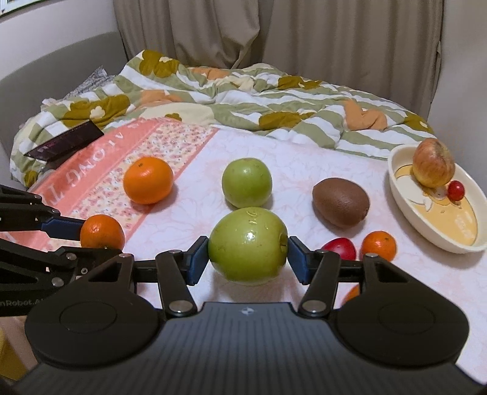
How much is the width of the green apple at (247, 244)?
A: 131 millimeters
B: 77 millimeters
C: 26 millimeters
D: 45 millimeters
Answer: D
